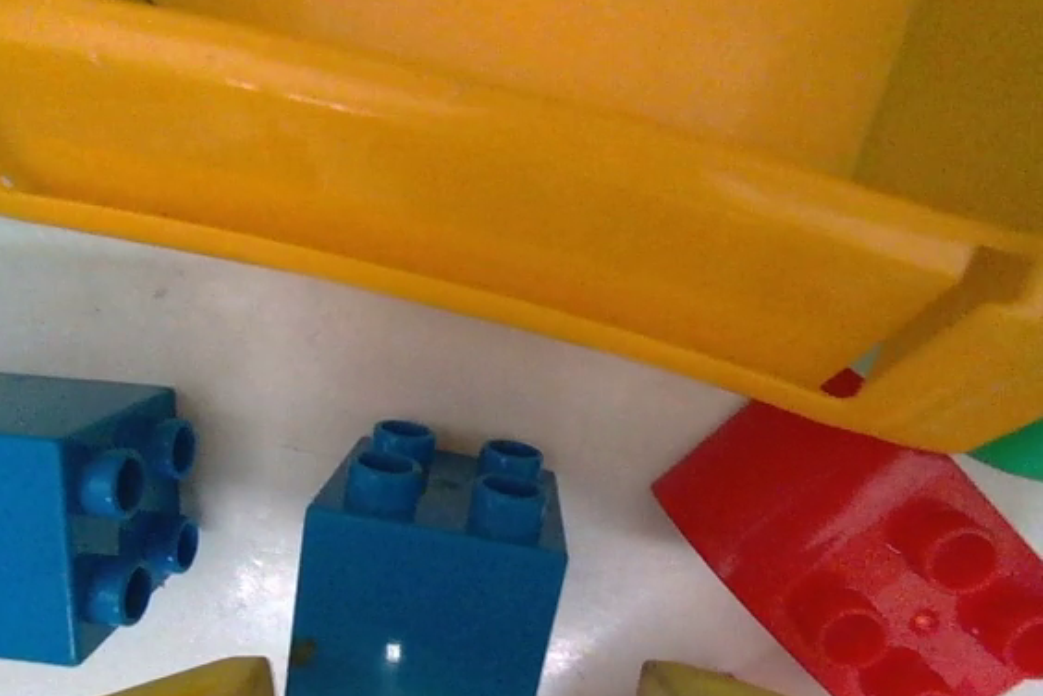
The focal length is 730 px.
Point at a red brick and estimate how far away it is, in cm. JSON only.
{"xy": [858, 548], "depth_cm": 9.4}
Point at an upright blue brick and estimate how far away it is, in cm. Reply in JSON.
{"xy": [424, 622], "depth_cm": 8.8}
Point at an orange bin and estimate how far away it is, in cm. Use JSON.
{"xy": [417, 158], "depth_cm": 6.1}
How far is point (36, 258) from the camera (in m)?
0.11
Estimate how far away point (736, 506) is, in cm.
10.0
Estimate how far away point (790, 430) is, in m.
0.10
